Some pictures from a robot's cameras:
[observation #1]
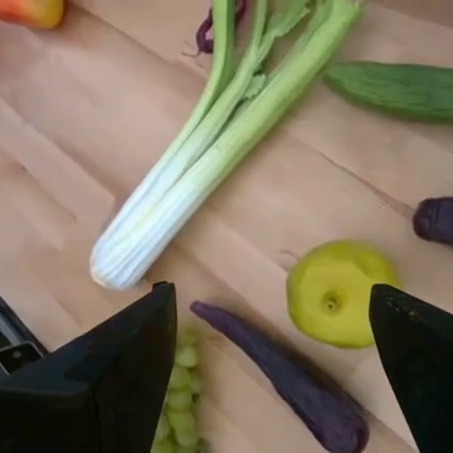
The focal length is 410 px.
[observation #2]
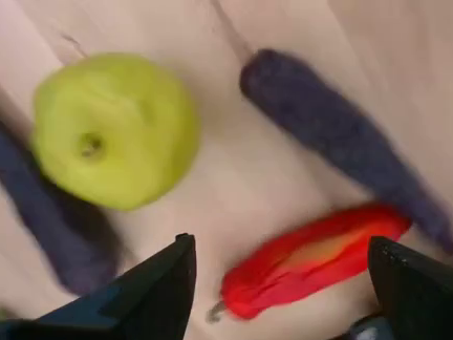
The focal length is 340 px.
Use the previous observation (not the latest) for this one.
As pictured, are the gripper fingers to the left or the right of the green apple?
left

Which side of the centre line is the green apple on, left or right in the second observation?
left

